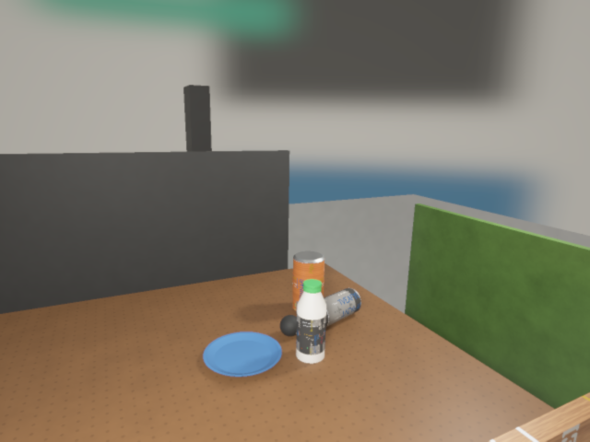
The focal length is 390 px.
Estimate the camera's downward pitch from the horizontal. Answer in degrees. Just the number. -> 14
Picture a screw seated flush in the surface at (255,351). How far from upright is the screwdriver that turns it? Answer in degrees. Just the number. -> 0
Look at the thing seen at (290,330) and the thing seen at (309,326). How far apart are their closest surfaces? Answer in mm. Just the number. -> 28
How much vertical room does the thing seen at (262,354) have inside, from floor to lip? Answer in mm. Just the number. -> 7
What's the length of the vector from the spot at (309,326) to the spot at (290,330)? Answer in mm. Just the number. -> 87
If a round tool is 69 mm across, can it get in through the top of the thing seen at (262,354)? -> yes
